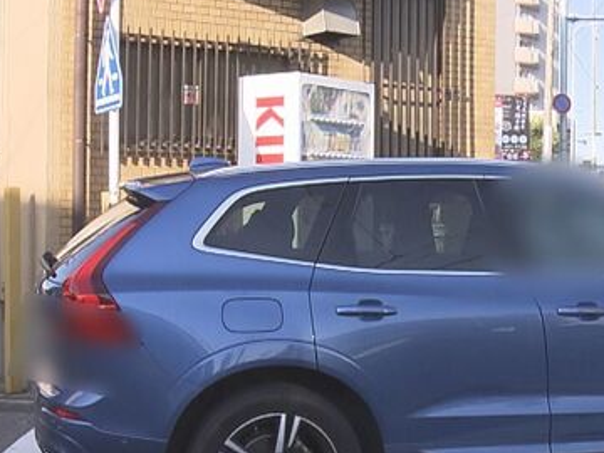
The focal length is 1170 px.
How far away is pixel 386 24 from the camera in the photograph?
1331 centimetres

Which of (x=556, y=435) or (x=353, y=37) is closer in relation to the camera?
(x=556, y=435)

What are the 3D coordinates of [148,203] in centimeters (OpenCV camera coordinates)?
(-68, -10, 545)

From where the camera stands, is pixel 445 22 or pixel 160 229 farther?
pixel 445 22

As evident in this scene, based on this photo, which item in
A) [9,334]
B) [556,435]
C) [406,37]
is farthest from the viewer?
[406,37]

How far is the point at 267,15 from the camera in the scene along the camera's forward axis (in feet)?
41.4

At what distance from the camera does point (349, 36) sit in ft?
41.9

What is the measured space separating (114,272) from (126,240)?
175 millimetres

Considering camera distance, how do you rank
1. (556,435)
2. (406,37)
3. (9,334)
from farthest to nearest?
(406,37) → (9,334) → (556,435)

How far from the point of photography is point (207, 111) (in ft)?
40.2

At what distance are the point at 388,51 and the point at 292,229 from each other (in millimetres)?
8251

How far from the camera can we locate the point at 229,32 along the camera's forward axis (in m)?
12.4

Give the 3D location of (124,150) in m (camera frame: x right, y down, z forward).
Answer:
(-1.70, -0.74, 11.84)

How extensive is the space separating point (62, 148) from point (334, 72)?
3030 mm

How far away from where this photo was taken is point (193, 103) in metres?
12.1

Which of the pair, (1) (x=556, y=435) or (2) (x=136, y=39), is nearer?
(1) (x=556, y=435)

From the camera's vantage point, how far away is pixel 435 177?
5.52m

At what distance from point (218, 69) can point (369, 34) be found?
1.85m

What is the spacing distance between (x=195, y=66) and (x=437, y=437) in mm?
7650

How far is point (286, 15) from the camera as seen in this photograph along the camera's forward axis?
1273 centimetres

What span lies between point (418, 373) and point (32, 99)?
26.1 feet

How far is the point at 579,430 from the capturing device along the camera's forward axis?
206 inches

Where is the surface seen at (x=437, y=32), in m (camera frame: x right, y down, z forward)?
(1.59, -2.28, 13.70)
